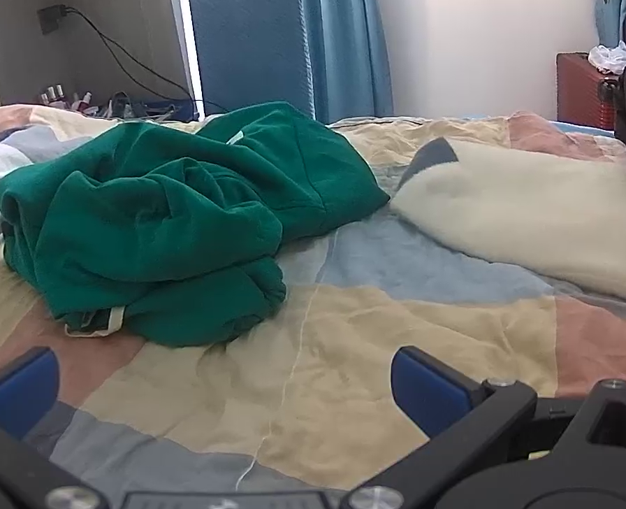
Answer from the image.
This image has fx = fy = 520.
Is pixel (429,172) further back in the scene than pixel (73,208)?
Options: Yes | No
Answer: Yes
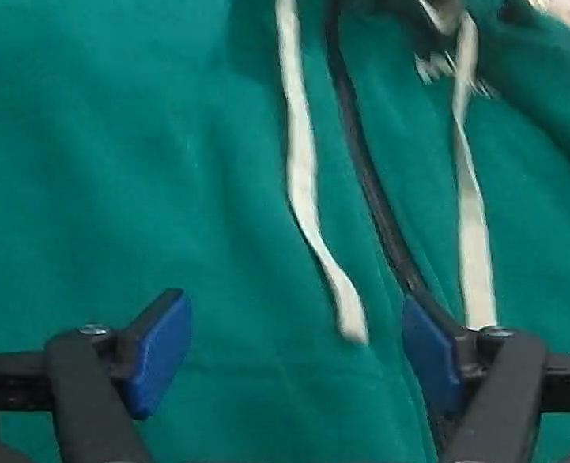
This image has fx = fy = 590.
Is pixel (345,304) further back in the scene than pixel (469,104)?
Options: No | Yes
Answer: No
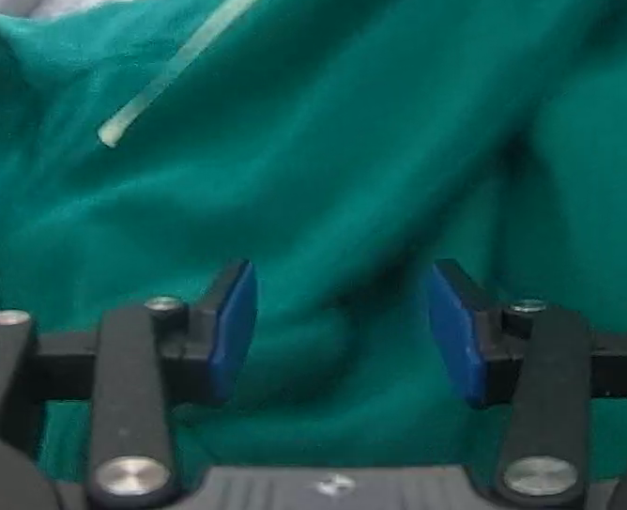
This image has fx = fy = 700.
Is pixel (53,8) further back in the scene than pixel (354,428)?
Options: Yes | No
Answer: Yes
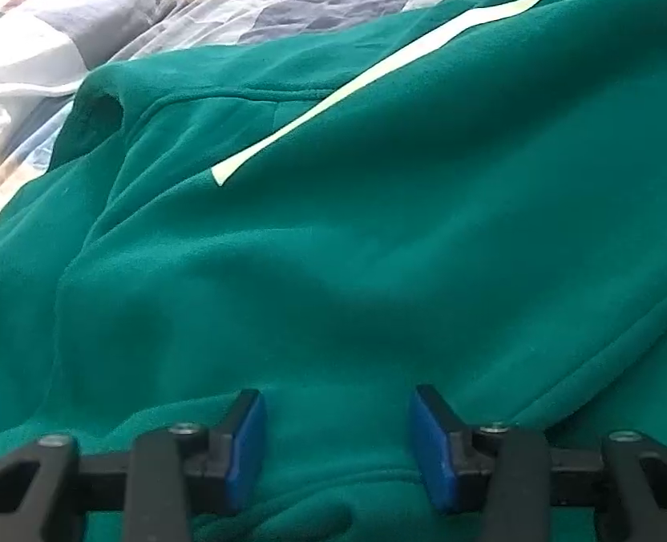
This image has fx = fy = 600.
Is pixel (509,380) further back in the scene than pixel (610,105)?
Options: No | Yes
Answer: No
